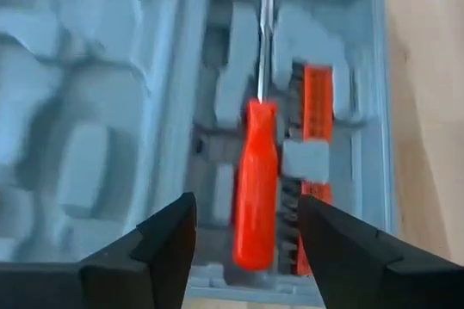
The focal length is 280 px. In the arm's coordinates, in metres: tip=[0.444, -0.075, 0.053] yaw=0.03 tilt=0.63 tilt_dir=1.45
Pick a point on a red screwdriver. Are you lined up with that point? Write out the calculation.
Red screwdriver: at (255, 195)
Where the gripper would land if lowered straight down: (232, 213)
Error right in the picture ≈ 0.011 m
Error up in the picture ≈ 0.009 m
Picture right, in the arm's axes = (cos(yaw), sin(yaw)) = (cos(0.03), sin(0.03)) = (1.000, 0.030)
Picture up, in the arm's axes = (-sin(yaw), cos(yaw)) = (-0.030, 1.000)
Move = error right * picture right + error up * picture up = 0.011 * (1.000, 0.030) + 0.009 * (-0.030, 1.000) = (0.011, 0.009) m
New position = tip + move = (0.444, -0.075) + (0.011, 0.009) = (0.455, -0.066) m
Length of the move = sqrt(0.011^2 + 0.009^2) = 0.014 m
Lined up (within 0.02 m)? 0.014 < 0.02, so yes
